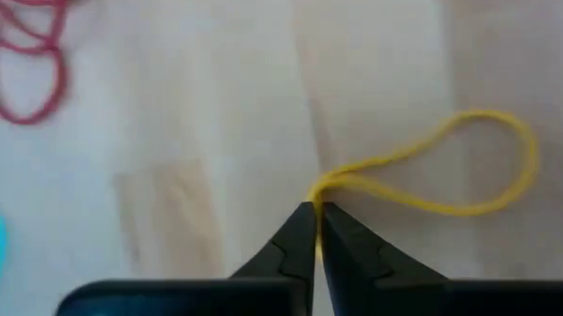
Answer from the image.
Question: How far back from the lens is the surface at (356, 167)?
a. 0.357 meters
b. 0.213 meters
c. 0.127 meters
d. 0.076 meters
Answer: d. 0.076 meters

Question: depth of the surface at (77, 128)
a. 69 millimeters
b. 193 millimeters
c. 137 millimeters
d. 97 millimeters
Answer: d. 97 millimeters

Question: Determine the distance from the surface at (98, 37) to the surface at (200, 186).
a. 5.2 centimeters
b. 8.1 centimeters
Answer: a. 5.2 centimeters

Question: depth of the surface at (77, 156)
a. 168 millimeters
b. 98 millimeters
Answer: b. 98 millimeters

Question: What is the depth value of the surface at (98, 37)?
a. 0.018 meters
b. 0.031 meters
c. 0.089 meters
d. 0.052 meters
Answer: c. 0.089 meters

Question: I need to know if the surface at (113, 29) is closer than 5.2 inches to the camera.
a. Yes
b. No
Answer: a. Yes

